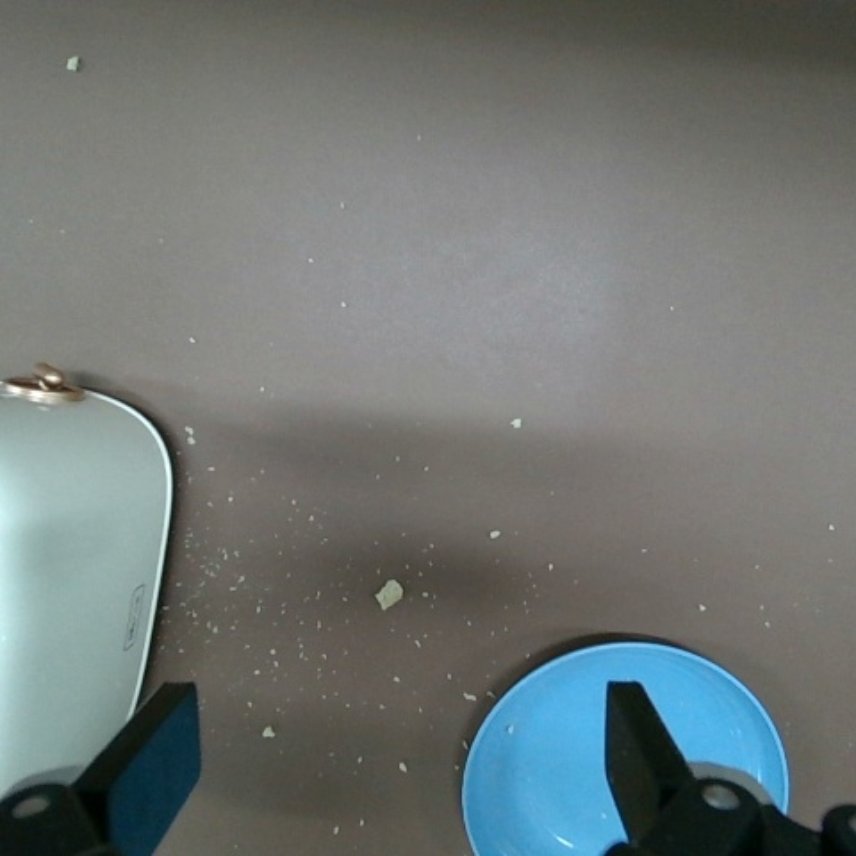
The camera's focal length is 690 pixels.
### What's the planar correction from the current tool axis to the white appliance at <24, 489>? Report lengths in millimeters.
left: 164 mm; up: 30 mm

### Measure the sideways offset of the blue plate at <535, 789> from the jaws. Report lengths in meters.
right: 0.066 m

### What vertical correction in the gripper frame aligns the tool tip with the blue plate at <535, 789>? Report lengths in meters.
down: 0.186 m

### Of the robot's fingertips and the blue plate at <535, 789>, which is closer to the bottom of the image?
the blue plate at <535, 789>

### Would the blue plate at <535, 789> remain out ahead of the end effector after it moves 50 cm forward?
no

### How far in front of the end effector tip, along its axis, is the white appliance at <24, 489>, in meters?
0.120 m

